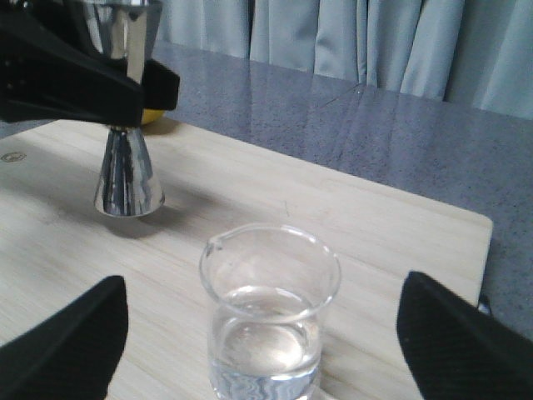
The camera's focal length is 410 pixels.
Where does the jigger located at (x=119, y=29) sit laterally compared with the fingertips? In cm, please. Around 6.8 centimeters left.
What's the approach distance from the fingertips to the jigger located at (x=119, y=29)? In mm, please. 106 millimeters.
